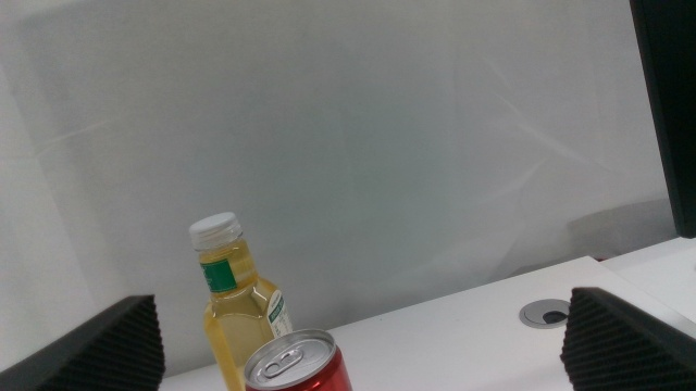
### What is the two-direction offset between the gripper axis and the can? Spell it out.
Left: three centimetres, then down: eleven centimetres

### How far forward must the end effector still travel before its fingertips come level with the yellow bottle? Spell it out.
Twenty-five centimetres

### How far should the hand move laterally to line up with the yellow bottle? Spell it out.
Left: ten centimetres

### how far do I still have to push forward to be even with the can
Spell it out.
Twelve centimetres

